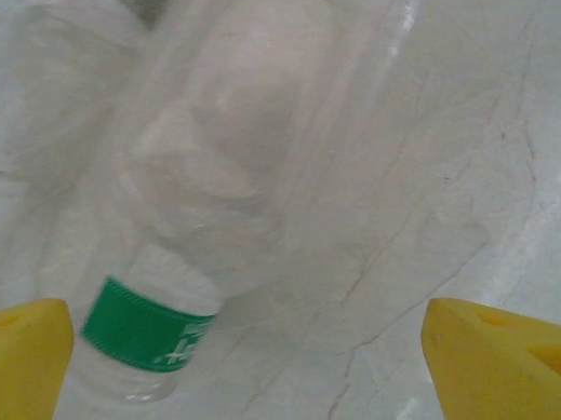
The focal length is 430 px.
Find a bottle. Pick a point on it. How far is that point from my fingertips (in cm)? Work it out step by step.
Where the fingertips would meet: pixel (247, 322), depth ~ 9.3 cm
Bottle: pixel (204, 179), depth ~ 15.4 cm
Forward = object depth - fingertip depth = 15.4 - 9.3 = 6.1 cm
Right of the fingertips ~ -1.5 cm
Down from the fingertips ~ -2.9 cm
Straight-line distance = sqrt(forward**2 + right**2 + down**2) = sqrt(6.1**2 + (-1.5)**2 + (-2.9)**2) = 6.9 cm
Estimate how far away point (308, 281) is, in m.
0.150
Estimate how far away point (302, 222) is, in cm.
15.1
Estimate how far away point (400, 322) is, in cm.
14.7
